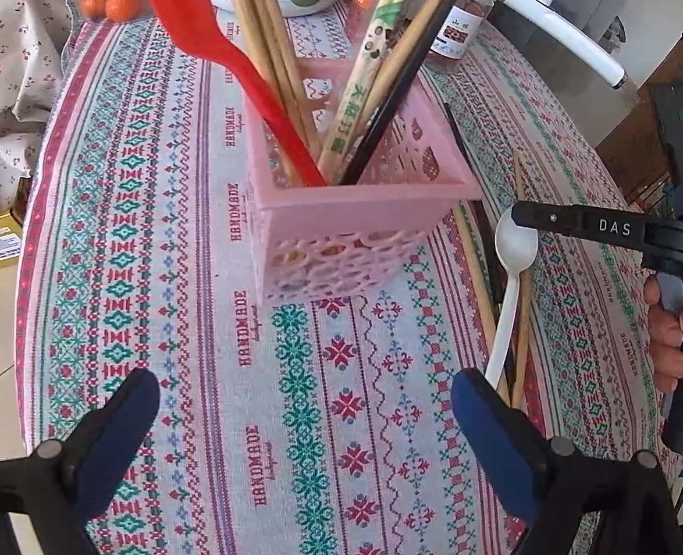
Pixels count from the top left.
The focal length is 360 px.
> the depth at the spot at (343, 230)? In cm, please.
12.7 cm.
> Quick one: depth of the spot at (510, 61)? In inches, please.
15.6 in.
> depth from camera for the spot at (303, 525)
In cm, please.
14.4 cm.
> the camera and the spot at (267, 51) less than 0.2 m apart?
Yep.
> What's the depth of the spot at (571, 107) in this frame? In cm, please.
105.7 cm.
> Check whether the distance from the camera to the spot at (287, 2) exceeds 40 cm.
Nope.
